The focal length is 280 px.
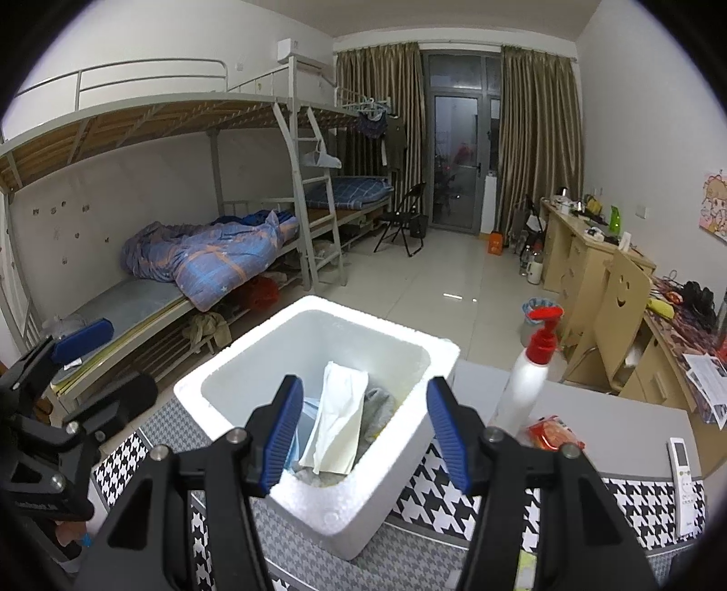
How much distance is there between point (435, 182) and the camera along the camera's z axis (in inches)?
134.34

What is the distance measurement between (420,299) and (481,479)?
2055mm

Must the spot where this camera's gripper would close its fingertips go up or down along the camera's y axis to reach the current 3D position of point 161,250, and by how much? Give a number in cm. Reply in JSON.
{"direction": "up", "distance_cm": 40.1}

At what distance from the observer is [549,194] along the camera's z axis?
261.8 centimetres

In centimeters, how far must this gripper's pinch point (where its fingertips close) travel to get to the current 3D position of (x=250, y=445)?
6.6

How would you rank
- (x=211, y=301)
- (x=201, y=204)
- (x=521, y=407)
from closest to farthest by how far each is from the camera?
(x=521, y=407) → (x=211, y=301) → (x=201, y=204)

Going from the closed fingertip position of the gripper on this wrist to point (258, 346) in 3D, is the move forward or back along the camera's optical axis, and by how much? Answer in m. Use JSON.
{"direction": "forward", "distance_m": 0.108}

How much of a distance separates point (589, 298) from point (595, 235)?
1.233ft

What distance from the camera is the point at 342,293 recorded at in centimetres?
217.3

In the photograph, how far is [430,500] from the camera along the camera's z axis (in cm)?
24.3

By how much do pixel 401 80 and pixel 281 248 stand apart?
9.689ft

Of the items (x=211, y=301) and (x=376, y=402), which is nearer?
(x=376, y=402)

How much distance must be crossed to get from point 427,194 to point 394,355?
12.156ft

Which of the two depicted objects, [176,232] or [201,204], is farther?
[201,204]

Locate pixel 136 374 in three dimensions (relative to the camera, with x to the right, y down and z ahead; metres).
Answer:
(-0.097, 0.028, 0.087)

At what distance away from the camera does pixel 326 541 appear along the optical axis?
0.11 m

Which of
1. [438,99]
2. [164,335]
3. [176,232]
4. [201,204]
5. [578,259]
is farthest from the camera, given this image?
[438,99]

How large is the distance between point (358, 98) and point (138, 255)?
3.26 metres

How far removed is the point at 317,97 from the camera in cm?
287.0

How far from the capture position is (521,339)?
63.06 inches

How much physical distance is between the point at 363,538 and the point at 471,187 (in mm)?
3820

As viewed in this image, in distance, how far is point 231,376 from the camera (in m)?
0.22

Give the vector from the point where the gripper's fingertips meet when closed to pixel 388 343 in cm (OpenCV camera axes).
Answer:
(2.0, -0.7, 11.5)

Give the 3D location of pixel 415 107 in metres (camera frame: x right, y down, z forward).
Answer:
(0.653, -2.571, 2.822)

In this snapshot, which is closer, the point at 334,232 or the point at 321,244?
the point at 334,232

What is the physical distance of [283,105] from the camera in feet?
4.71

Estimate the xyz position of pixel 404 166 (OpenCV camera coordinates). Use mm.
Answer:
(527, -1864, 3274)
